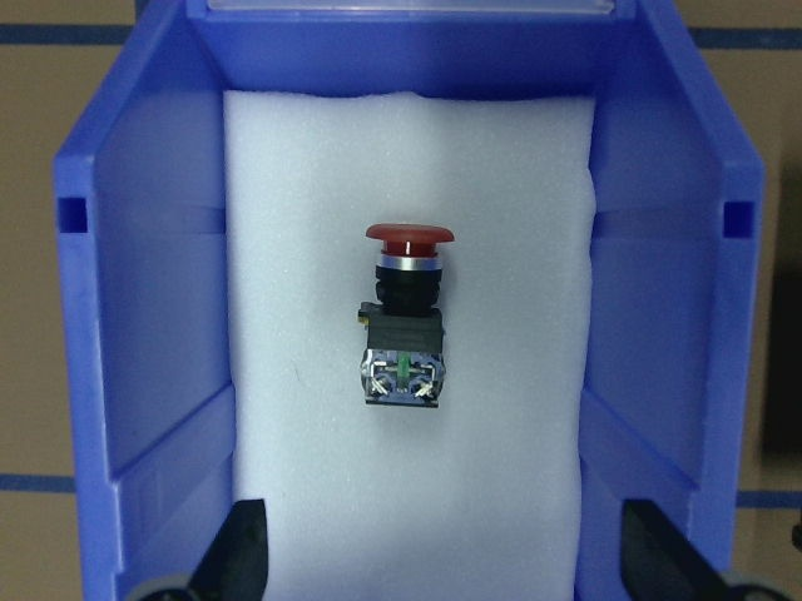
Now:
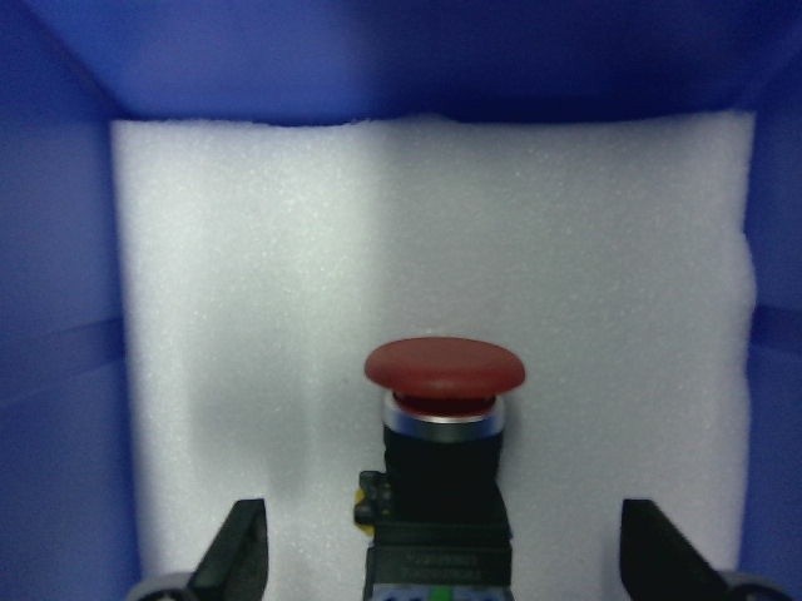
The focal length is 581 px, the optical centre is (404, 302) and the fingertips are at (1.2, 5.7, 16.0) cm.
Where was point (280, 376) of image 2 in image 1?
[316, 246]
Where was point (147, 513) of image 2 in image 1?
[235, 328]
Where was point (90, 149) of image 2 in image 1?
[212, 108]
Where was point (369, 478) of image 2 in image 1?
[366, 305]
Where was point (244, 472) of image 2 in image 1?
[294, 304]
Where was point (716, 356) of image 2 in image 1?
[571, 242]
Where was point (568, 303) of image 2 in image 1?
[485, 208]
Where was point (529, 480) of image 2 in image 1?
[460, 313]
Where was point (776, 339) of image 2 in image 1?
[607, 232]
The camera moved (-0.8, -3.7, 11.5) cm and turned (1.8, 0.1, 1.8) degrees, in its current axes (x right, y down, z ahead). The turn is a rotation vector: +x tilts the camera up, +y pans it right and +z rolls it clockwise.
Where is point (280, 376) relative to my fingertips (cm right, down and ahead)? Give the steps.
Match in image 1: (316, 246)
Lens distortion: small
Without the rotation = (316, 246) rotated by (-1.8, -0.1, -1.8) degrees = (314, 267)
Parallax in y = 267 - 376 = -109 px
Pixels from centre = 267 - 302 = -35 px
Depth = (focal length × move down - pixels from centre × move ahead) / parallax = (581 × (-3.7) - (-35) × 11.5) / (-109) = (-2149.7 - (-402.5)) / (-109) = -1747.2 / (-109) = 16.0 cm
Right of the camera = (x - centre x) × depth / focal length = (280 - 404) × 16.0 / 581 = -3.4 cm
Down from the camera = (y - centre y) × depth / focal length = (376 - 302) × 16.0 / 581 = 2.0 cm
From the fingertips = (right, down, depth) - fingertips = (-3.4, 2.0, 16.0) - (1.2, 5.7, 16.0) = (-4.6, -3.7, 0.0) cm
If I closed now, would that point be between the fingertips? no
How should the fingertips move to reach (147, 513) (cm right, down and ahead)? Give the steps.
Match in image 1: (235, 328)
Lens distortion: small
Without the rotation = (235, 328) rotated by (-1.8, -0.1, -1.8) degrees = (235, 352)
Parallax in y = 352 - 513 = -161 px
Pixels from centre = 352 - 302 = 50 px
Depth = (focal length × move down - pixels from centre × move ahead) / parallax = (581 × (-3.7) - 50 × 11.5) / (-161) = (-2149.7 - 575) / (-161) = -2724.7 / (-161) = 16.9 cm
Right of the camera = (x - centre x) × depth / focal length = (147 - 404) × 16.9 / 581 = -7.5 cm
Down from the camera = (y - centre y) × depth / focal length = (513 - 302) × 16.9 / 581 = 6.1 cm
From the fingertips = (right, down, depth) - fingertips = (-7.5, 6.1, 16.9) - (1.2, 5.7, 16.0) = (-8.7, 0.4, 0.9) cm
If I closed now, would that point be between the fingertips? no
